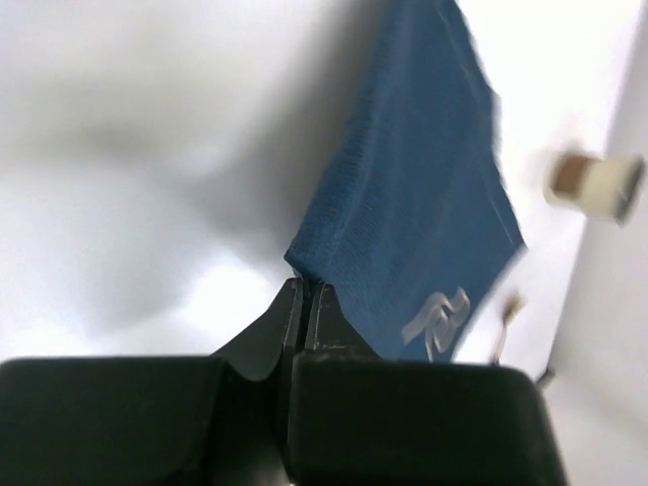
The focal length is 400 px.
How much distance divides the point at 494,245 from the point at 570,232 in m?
0.276

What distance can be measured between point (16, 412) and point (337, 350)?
2.30 inches

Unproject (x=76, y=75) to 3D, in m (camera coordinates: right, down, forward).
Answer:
(-0.095, -0.066, 0.151)

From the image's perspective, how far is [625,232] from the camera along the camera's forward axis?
26.57 inches

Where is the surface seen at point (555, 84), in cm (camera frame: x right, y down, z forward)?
(25.1, -17.6, 42.7)

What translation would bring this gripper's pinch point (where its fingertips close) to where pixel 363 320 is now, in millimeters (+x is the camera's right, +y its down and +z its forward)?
(34, 35, 132)

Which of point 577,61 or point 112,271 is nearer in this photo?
point 112,271

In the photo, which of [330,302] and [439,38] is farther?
[439,38]

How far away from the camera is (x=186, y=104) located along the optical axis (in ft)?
0.593

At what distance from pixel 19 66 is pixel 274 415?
0.156 m

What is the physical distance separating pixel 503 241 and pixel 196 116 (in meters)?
0.372

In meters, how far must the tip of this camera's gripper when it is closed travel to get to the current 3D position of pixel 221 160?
0.091

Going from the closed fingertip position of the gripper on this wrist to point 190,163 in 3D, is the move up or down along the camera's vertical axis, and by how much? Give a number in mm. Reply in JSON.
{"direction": "up", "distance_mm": 57}

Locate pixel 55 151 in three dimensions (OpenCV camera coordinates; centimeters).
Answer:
(-10.5, -3.7, 15.4)

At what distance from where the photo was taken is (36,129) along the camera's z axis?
148mm

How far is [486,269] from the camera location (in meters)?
0.435

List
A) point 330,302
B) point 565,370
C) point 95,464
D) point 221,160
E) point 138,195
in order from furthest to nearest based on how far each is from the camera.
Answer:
point 565,370, point 221,160, point 138,195, point 330,302, point 95,464

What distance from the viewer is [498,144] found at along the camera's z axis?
38.1cm

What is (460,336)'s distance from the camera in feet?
1.444

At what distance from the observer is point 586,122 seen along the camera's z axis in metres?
0.524

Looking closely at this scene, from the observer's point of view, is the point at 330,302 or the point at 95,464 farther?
the point at 330,302

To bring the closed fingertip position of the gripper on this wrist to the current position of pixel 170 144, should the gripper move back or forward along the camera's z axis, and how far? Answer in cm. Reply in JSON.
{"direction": "forward", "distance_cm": 3.2}

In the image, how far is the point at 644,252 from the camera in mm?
662

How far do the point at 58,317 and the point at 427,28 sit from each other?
25.5 cm

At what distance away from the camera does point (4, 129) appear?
14.2cm

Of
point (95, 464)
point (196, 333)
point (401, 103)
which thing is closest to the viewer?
point (95, 464)

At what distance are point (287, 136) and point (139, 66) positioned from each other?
0.082m
